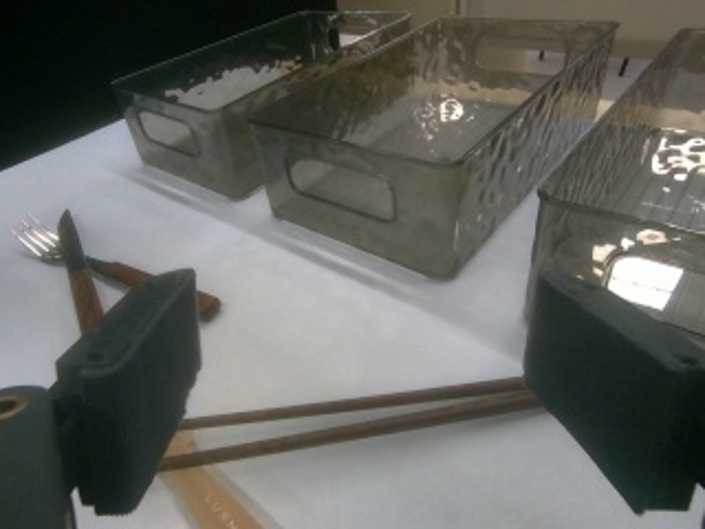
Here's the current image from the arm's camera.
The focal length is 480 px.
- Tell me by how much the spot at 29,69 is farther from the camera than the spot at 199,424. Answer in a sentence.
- The spot at 29,69 is more remote from the camera than the spot at 199,424 by 30.0 cm.
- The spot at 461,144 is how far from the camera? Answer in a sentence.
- In camera coordinates, the spot at 461,144 has a depth of 41.0 cm.
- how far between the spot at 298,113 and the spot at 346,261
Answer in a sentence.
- distance from the spot at 298,113 to the spot at 346,261 is roughly 12.0 cm
